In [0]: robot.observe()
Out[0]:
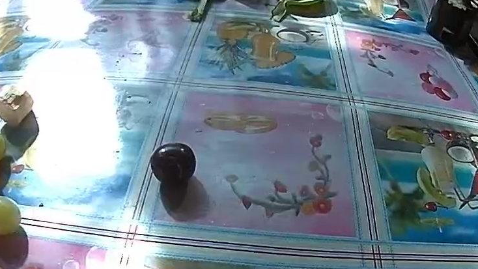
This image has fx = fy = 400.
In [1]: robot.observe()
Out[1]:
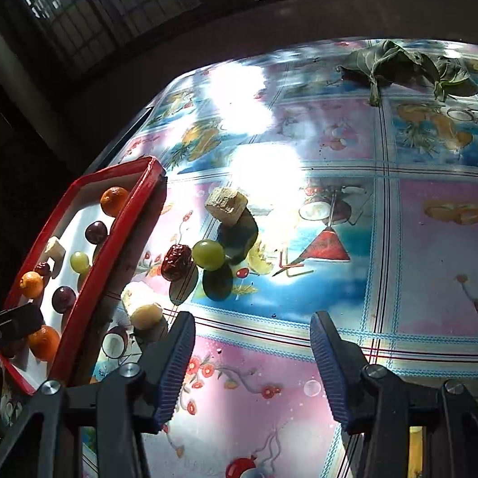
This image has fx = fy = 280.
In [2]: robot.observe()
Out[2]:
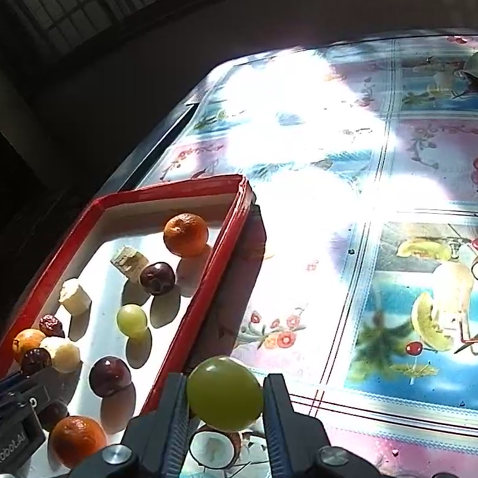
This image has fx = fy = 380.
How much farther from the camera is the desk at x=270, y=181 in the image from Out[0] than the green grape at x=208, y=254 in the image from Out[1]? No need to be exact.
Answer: 61 millimetres
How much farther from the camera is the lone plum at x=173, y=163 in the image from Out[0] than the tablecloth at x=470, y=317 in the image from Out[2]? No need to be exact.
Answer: 60 millimetres
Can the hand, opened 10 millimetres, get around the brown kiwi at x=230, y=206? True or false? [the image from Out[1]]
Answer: false
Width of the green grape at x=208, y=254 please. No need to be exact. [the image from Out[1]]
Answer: around 23 millimetres
